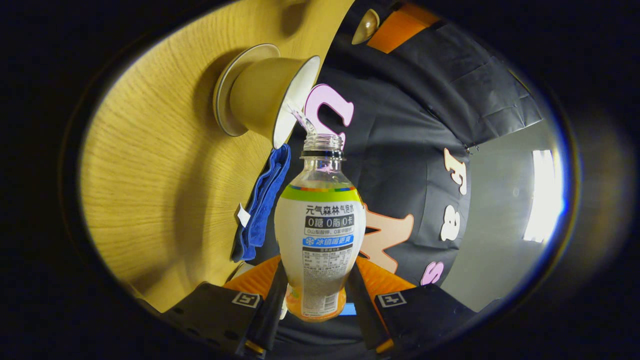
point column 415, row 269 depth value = 28.7 inches
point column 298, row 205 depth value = 3.5 inches
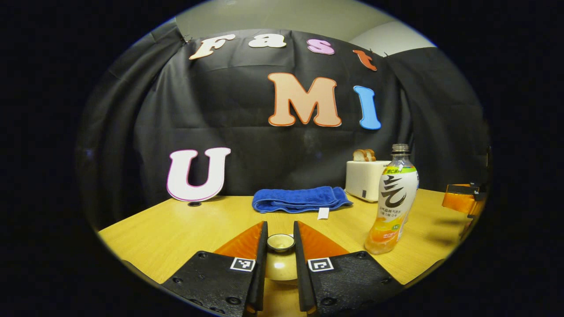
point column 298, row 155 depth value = 26.3 inches
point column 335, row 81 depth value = 27.6 inches
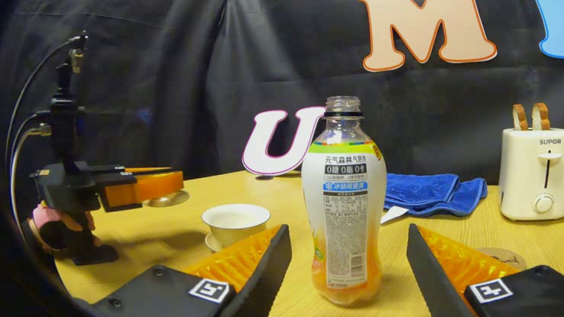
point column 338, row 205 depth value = 6.8 inches
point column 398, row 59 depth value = 24.1 inches
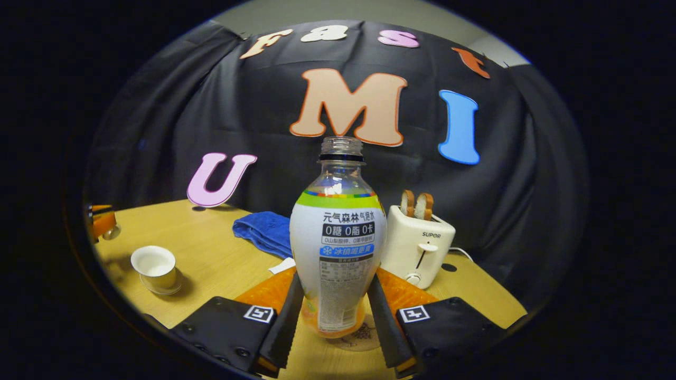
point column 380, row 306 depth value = 3.2 inches
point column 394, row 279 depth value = 4.4 inches
